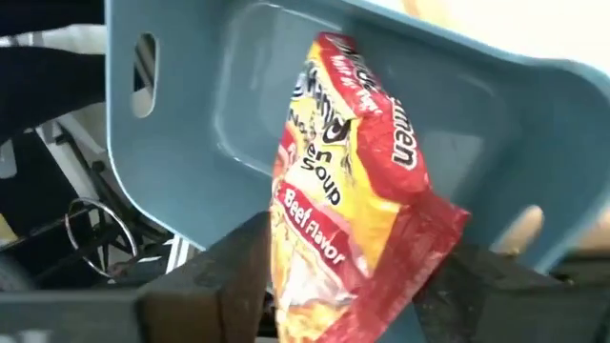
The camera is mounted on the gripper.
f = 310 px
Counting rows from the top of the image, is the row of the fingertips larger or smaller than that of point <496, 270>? Smaller.
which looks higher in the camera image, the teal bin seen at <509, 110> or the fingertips The teal bin seen at <509, 110>.
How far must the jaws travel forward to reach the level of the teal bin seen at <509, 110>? 6 centimeters.
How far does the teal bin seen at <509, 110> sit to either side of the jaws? 9 centimeters right.
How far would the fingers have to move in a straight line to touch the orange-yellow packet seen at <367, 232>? 3 centimeters.
